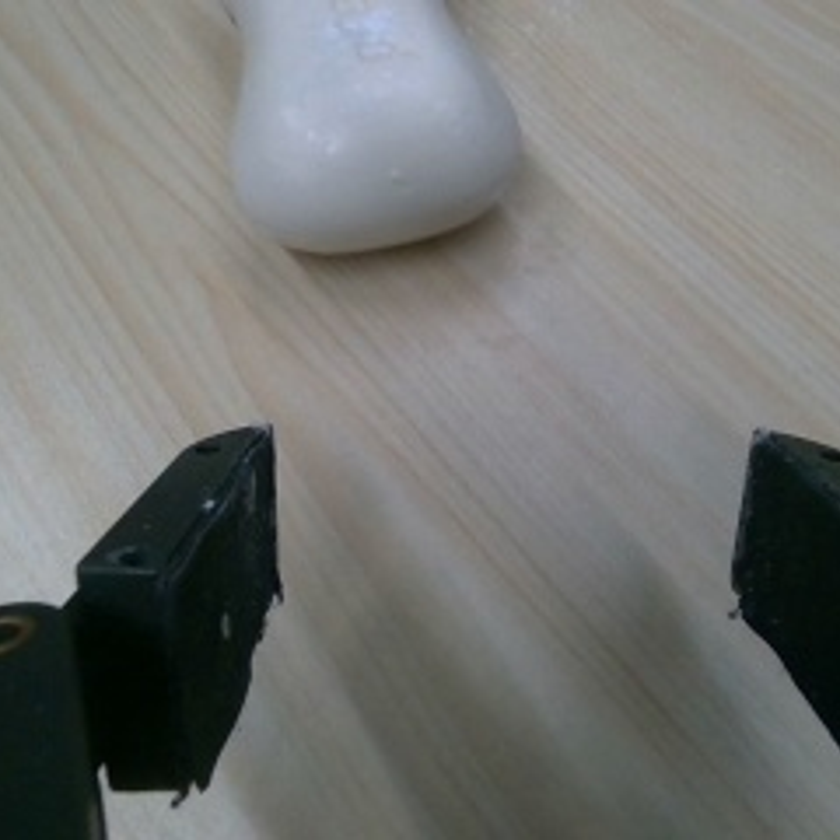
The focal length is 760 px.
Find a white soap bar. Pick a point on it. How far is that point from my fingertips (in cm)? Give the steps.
Where the fingertips would meet: pixel (492, 463), depth ≈ 11.2 cm
White soap bar: pixel (376, 127), depth ≈ 12.4 cm
Forward = object depth - fingertip depth = 12.4 - 11.2 = 1.2 cm
Right of the fingertips ≈ -1.8 cm
Down from the fingertips ≈ -5.4 cm
Total distance = sqrt(forward^2 + right^2 + down^2) = sqrt(1.2^2 + (-1.8)^2 + (-5.4)^2) = 5.8 cm
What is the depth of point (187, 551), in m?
0.068
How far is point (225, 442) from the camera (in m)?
0.089
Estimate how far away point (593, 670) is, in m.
0.120
